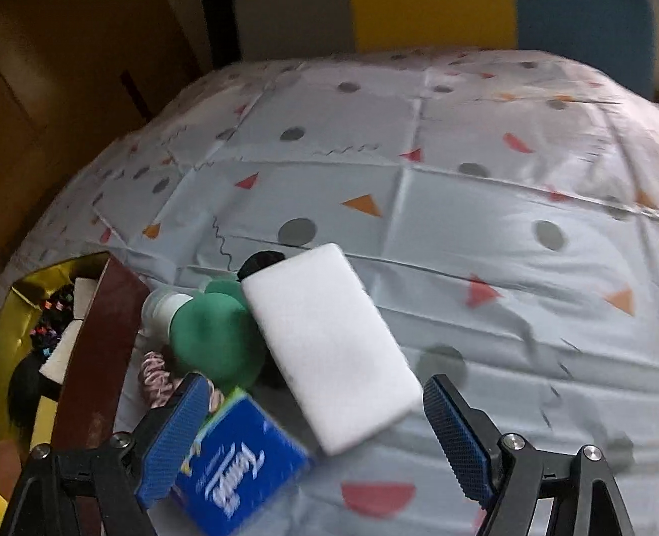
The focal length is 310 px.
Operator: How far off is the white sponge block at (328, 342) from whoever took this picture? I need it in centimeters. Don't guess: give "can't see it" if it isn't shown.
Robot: roughly 14.3 centimetres
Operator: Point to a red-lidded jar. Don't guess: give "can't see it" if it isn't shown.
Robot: can't see it
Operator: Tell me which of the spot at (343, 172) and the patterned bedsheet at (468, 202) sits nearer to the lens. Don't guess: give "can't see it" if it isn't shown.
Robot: the patterned bedsheet at (468, 202)
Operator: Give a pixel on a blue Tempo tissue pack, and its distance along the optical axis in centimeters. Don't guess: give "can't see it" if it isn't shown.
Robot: (232, 478), 11.6 centimetres
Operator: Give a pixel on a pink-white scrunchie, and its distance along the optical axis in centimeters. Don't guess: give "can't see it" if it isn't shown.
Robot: (155, 375), 15.1 centimetres
